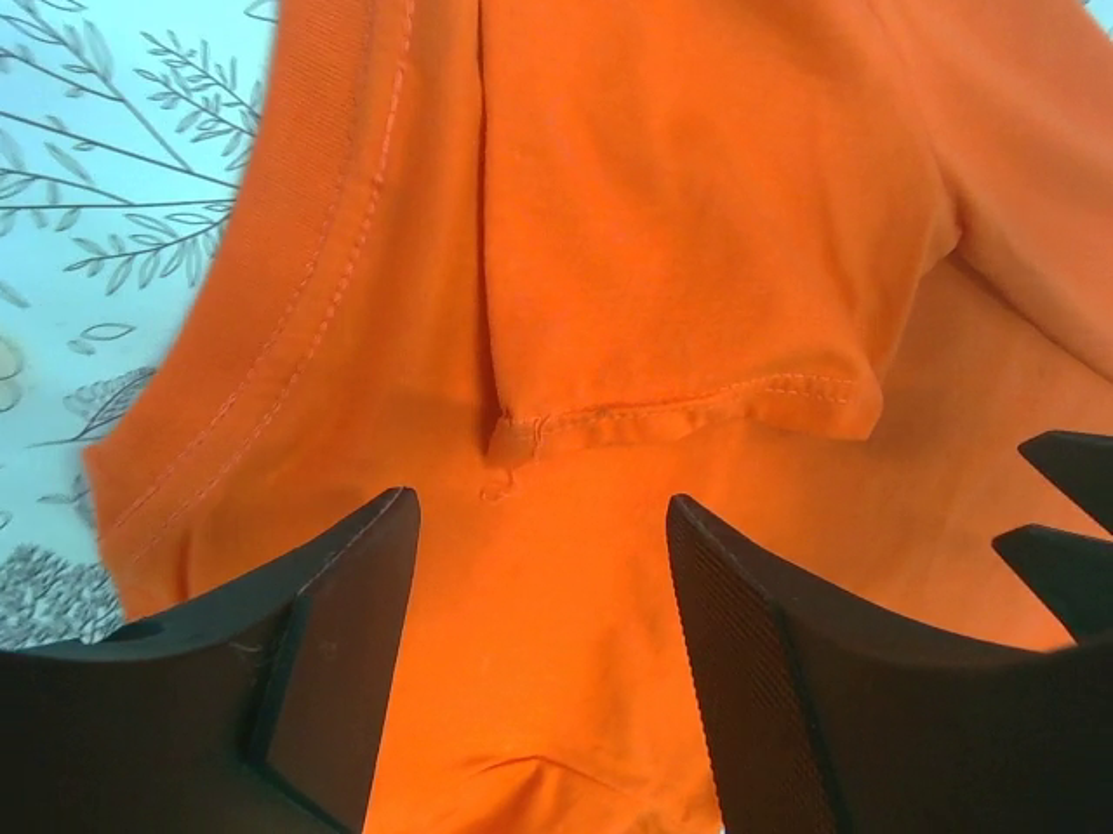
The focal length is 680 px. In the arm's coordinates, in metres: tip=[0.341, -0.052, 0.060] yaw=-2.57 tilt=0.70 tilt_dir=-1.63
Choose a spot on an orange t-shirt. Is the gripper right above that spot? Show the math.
Orange t-shirt: at (569, 264)
Going straight down, the gripper lands at: (470, 445)
Error right in the picture ≈ 0.024 m
Error up in the picture ≈ 0.047 m
Picture right, in the arm's axes = (cos(yaw), sin(yaw)) = (cos(-2.57), sin(-2.57)) = (-0.841, -0.541)
Picture up, in the arm's axes = (-sin(yaw), cos(yaw)) = (0.541, -0.841)
Move = error right × picture right + error up × picture up = 0.024 × (-0.841, -0.541) + 0.047 × (0.541, -0.841) = (0.005, -0.053) m
New position = tip + move = (0.341, -0.052) + (0.005, -0.053) = (0.346, -0.105) m
Length of the move = √(0.005² + (-0.053)²) = 0.053 m
Lined up (within 0.02 m)? 0.053 ≥ 0.02, so no
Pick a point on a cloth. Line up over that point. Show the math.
Cloth: at (129, 103)
Going straight down, the gripper lands at: (470, 445)
Error right in the picture ≈ -0.068 m
Error up in the picture ≈ 0.082 m
Picture right, in the arm's axes = (cos(yaw), sin(yaw)) = (cos(-2.57), sin(-2.57)) = (-0.841, -0.541)
Picture up, in the arm's axes = (-sin(yaw), cos(yaw)) = (0.541, -0.841)
Move = error right × picture right + error up × picture up = -0.068 × (-0.841, -0.541) + 0.082 × (0.541, -0.841) = (0.102, -0.032) m
New position = tip + move = (0.341, -0.052) + (0.102, -0.032) = (0.443, -0.084) m
Length of the move = √(0.102² + (-0.032)²) = 0.107 m
Lined up before the move (within 0.02 m)? 0.107 ≥ 0.02, so no
